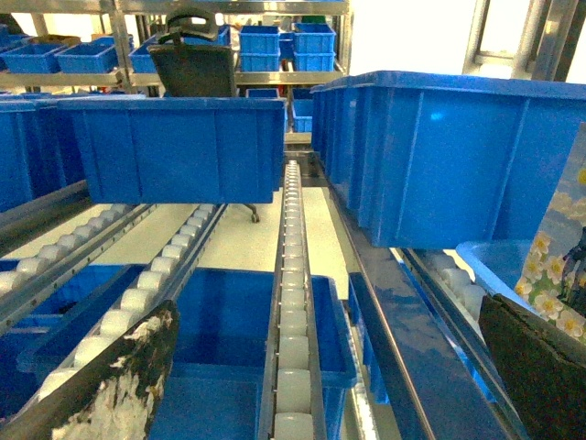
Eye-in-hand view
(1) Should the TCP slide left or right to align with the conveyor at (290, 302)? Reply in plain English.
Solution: Relative to my fingers, the conveyor at (290, 302) is on my left.
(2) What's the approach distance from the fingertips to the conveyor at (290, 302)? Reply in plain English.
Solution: Along where the gripper points, the separation between its tips and the conveyor at (290, 302) is 18.3 cm.
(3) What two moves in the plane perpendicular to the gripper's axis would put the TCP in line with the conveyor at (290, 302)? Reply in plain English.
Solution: To line the gripper up with the conveyor at (290, 302) in its own frame, it should move 1.9 cm to the left and 16.2 cm down.
